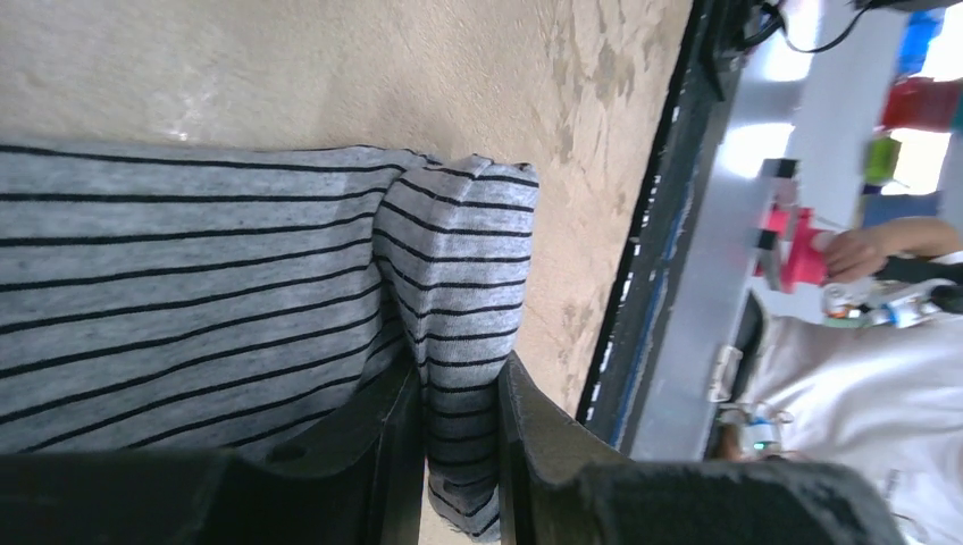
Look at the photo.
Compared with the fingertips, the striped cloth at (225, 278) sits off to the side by 4.5 centimeters to the left.
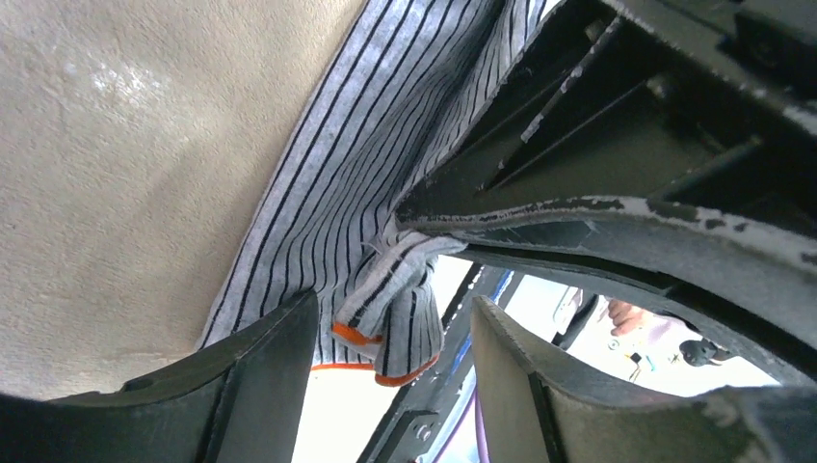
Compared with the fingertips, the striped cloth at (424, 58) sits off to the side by 1.1 centimeters to the right.
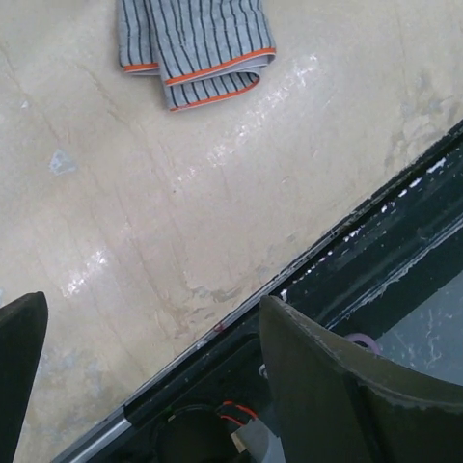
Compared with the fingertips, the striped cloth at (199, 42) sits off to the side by 2.3 centimeters to the right.
